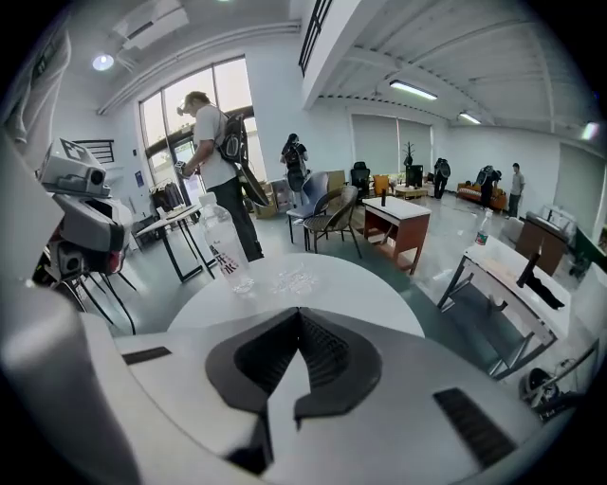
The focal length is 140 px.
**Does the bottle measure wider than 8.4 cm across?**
no

